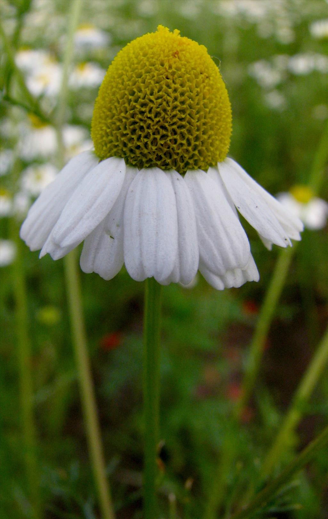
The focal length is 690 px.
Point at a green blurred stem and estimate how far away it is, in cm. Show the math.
Location: (264, 326)
Edges: (237, 417), (287, 248)
Span in pixels = sqrt((287 - 237)^2 + (417 - 248)^2) = 176 px
Real span ≈ 2.1 cm
Depth = focal length * real span / span in pixels = 690 * 2.1 / 176 = 8.2 cm
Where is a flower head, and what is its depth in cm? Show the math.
Location: (159, 177)
Edges: (159, 25), (159, 280)
Span in pixels = 280 - 25 = 255 px
Real span ≈ 1.6 cm
Depth = focal length * real span / span in pixels = 690 * 1.6 / 255 = 4.3 cm
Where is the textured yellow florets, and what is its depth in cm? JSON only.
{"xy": [163, 105], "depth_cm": 4.5}
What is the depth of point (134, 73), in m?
0.045
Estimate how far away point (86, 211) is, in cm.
4.2
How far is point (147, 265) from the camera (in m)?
0.041
